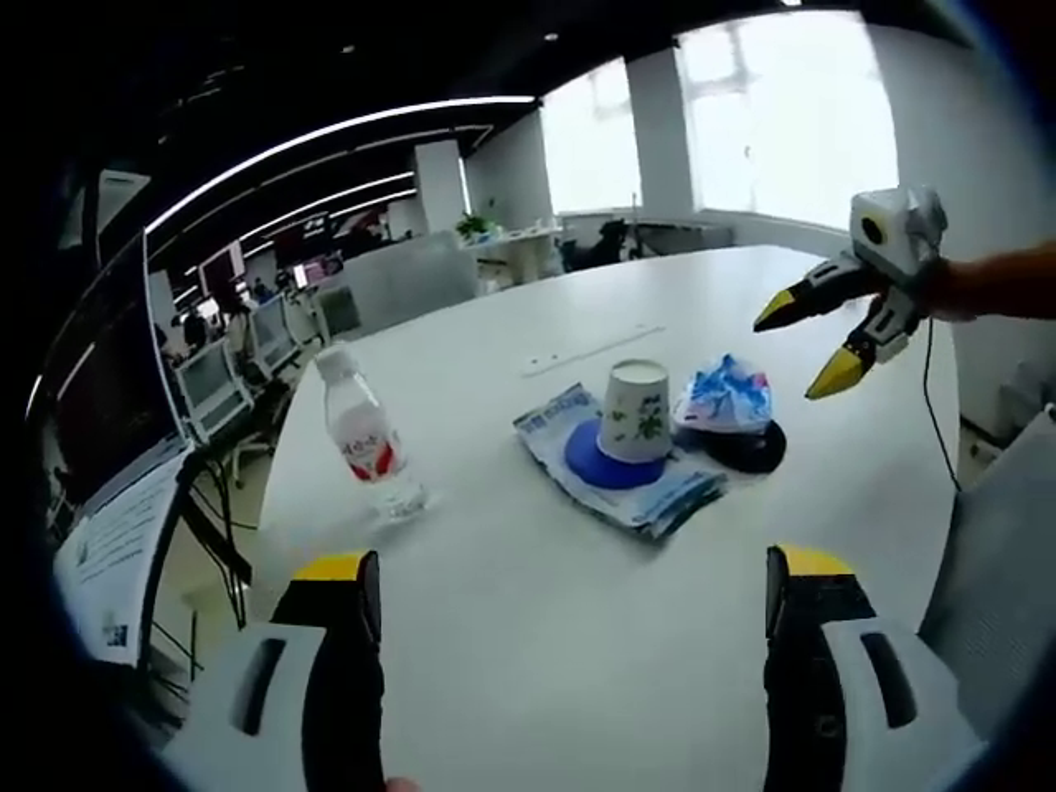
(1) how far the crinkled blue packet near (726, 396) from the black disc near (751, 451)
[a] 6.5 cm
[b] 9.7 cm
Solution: [a]
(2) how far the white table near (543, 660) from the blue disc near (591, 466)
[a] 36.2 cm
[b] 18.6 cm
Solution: [b]
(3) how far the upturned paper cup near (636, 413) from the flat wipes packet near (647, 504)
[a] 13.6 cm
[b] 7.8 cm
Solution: [b]
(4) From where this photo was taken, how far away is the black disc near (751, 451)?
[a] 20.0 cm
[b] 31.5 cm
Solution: [b]
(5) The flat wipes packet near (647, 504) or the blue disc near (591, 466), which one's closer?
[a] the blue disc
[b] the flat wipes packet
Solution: [b]
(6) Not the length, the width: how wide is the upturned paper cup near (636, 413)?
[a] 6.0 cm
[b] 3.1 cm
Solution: [a]
